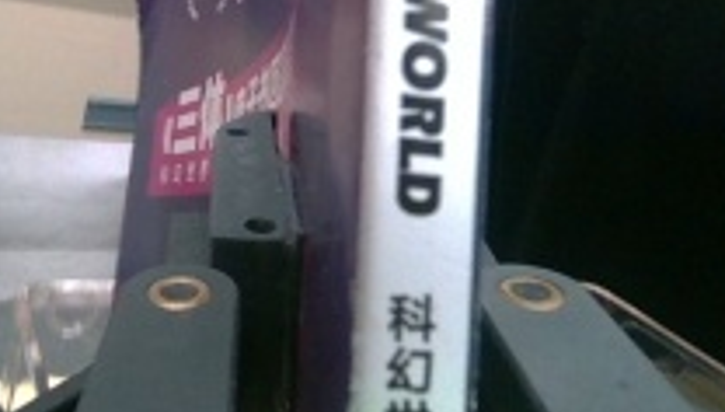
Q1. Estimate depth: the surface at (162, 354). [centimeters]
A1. Its depth is about 6.3 cm.

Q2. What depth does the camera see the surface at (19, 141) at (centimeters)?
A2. Roughly 213.8 cm from the viewpoint.

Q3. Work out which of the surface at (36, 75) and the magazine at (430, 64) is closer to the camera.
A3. the magazine at (430, 64)

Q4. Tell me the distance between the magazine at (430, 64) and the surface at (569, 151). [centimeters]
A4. 148.1 cm

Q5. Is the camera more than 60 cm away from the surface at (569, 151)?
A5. Yes

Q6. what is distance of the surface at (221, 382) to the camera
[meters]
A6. Close to 0.061 m.

